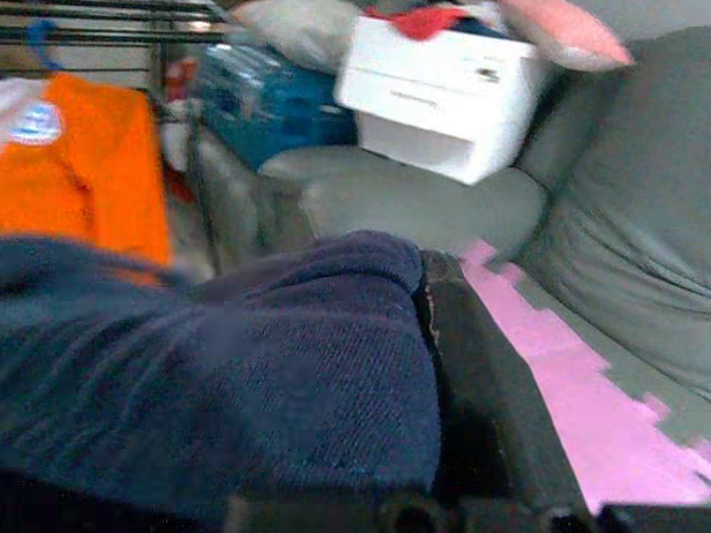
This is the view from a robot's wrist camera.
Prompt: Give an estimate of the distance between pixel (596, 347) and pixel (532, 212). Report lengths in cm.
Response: 32.2

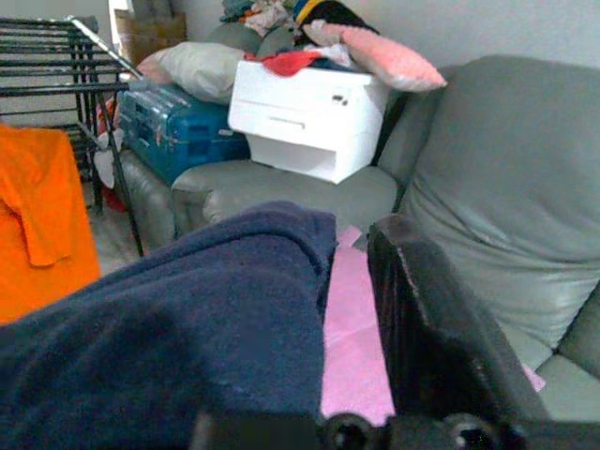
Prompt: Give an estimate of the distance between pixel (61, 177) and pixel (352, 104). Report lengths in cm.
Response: 65.3

